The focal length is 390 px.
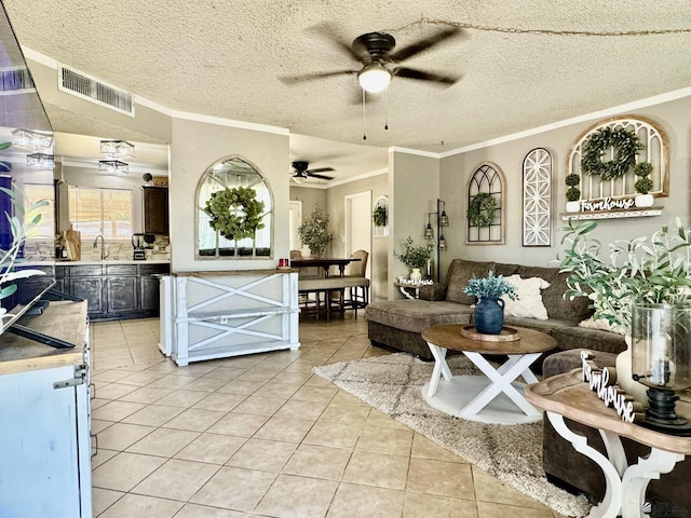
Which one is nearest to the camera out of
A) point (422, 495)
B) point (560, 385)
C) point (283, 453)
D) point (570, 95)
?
point (560, 385)

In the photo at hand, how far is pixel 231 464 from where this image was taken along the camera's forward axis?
6.89 ft

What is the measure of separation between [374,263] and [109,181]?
495 centimetres

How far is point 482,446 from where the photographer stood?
2.28 meters

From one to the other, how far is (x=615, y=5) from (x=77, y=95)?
145 inches

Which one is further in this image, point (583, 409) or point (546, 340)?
point (546, 340)

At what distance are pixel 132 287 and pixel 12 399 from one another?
220 inches

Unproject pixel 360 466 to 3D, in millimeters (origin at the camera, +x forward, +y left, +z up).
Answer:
(2088, -78, -1113)

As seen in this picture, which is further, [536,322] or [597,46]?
[536,322]

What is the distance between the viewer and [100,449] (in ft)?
7.38

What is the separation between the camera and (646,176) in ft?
11.7

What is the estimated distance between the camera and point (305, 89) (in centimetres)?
340

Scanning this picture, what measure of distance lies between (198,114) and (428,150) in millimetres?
3159

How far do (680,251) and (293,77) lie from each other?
359cm

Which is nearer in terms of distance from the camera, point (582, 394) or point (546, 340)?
point (582, 394)

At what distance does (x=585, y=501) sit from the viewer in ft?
5.83

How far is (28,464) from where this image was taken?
4.01 feet

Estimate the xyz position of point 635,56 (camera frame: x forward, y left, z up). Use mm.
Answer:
(2826, -2102, 1468)

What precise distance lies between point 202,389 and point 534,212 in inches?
159

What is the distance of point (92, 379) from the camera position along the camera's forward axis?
138 inches

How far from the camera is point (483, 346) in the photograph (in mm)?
2676

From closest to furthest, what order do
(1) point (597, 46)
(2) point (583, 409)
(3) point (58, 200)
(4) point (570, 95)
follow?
(2) point (583, 409), (1) point (597, 46), (4) point (570, 95), (3) point (58, 200)

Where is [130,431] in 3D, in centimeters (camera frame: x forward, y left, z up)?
(249, 137, -110)
